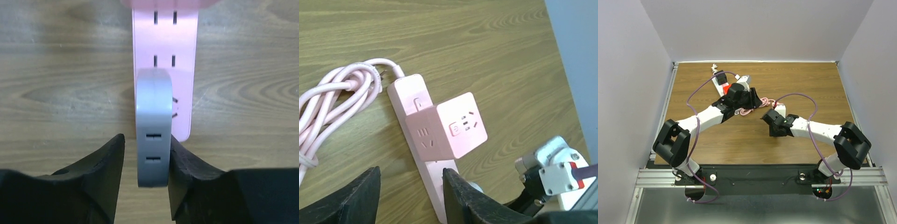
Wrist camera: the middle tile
fingers to the pink cube adapter seen at (459, 127) forward along the approach axis (inches) = 3.5
the pink cube adapter seen at (459, 127) side-to-side offset from the jaws (inches; positive means right) = 1.8
TCP approach offset of the pink power strip seen at (422, 112) (inches) = 4.1
fingertip-to-pink power strip seen at (422, 112) lateral offset (inches; use signs: + is right) = 0.3
